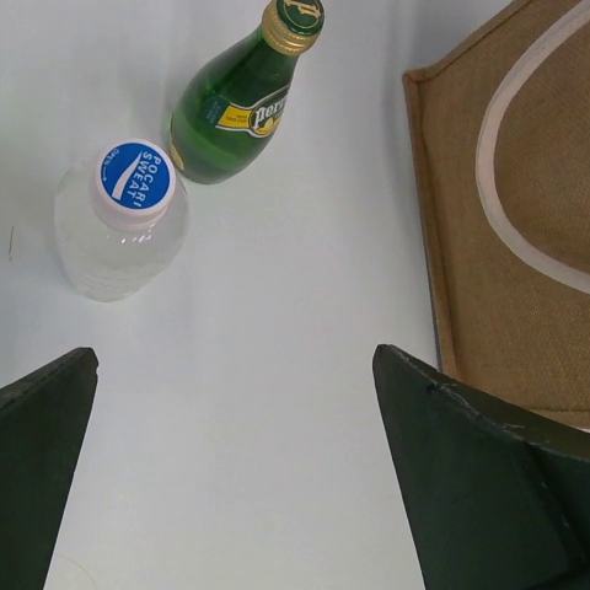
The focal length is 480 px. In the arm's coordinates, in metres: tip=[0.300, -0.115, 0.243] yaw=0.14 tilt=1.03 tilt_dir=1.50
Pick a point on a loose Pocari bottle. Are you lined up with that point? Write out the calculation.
Loose Pocari bottle: at (122, 223)
Going straight down, the gripper lands at: (140, 354)
Gap right in the image: about -0.031 m
Gap up in the image: about 0.050 m
Image right, in the arm's axes = (cos(yaw), sin(yaw)) = (cos(0.14), sin(0.14)) = (0.990, 0.140)
Image up, in the arm's axes = (-sin(yaw), cos(yaw)) = (-0.140, 0.990)
Move = gap right * image right + gap up * image up = -0.031 * (0.990, 0.140) + 0.050 * (-0.140, 0.990) = (-0.038, 0.045) m
New position = tip + move = (0.300, -0.115) + (-0.038, 0.045) = (0.262, -0.070) m
Distance to move = sqrt((-0.038)^2 + 0.045^2) = 0.059 m
Lined up (within 0.02 m)? 0.059 >= 0.02, so no
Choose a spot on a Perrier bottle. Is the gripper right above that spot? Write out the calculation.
Perrier bottle: at (235, 105)
Going straight down, the gripper lands at: (140, 354)
Gap right in the image: about 0.037 m
Gap up in the image: about 0.144 m
Image right, in the arm's axes = (cos(yaw), sin(yaw)) = (cos(0.14), sin(0.14)) = (0.990, 0.140)
Image up, in the arm's axes = (-sin(yaw), cos(yaw)) = (-0.140, 0.990)
Move = gap right * image right + gap up * image up = 0.037 * (0.990, 0.140) + 0.144 * (-0.140, 0.990) = (0.016, 0.148) m
New position = tip + move = (0.300, -0.115) + (0.016, 0.148) = (0.316, 0.033) m
Distance to move = sqrt(0.016^2 + 0.148^2) = 0.149 m
Lined up (within 0.02 m)? 0.149 >= 0.02, so no
